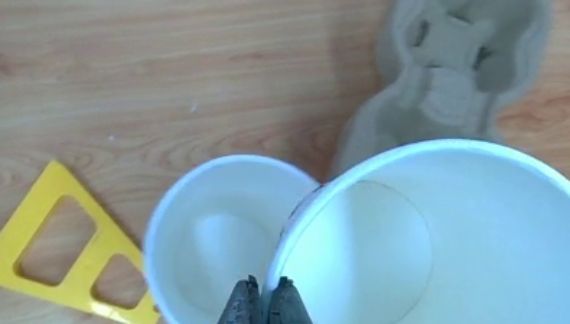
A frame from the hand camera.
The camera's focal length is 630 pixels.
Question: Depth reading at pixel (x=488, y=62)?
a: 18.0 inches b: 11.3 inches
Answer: a

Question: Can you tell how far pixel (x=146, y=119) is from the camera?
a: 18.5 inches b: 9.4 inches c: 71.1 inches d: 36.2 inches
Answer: a

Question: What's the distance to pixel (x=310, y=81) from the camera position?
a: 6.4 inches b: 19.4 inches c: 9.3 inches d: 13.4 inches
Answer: b

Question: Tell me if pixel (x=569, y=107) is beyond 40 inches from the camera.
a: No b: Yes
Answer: a

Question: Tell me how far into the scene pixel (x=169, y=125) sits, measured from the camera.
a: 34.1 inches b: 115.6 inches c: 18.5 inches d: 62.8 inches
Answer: c

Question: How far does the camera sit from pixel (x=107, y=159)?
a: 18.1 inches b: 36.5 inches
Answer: a

